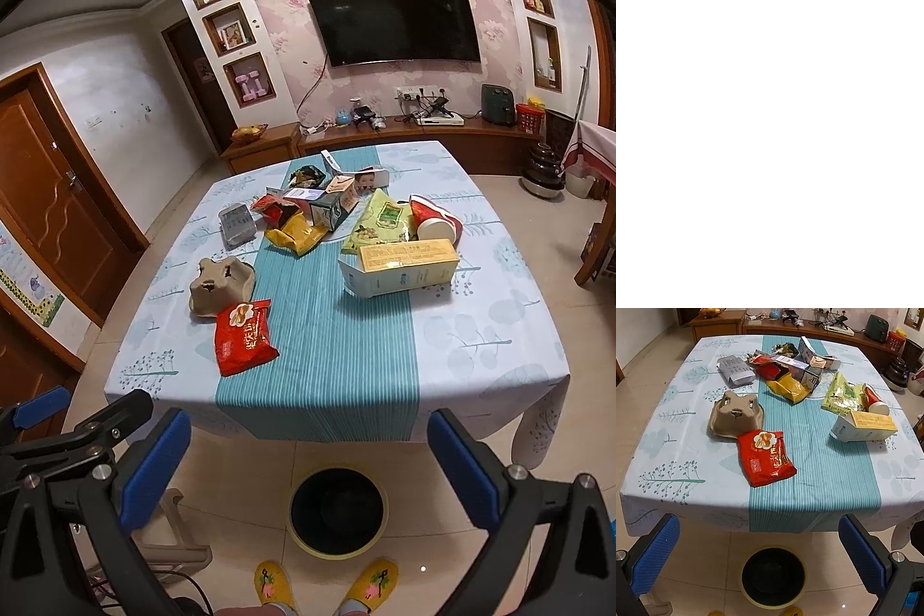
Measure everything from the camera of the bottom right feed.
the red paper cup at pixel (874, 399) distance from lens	37 centimeters
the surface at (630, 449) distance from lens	110 centimeters
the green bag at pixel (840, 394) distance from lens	41 centimeters
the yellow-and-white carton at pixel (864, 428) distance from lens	32 centimeters
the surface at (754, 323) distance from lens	155 centimeters
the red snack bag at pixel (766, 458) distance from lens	31 centimeters
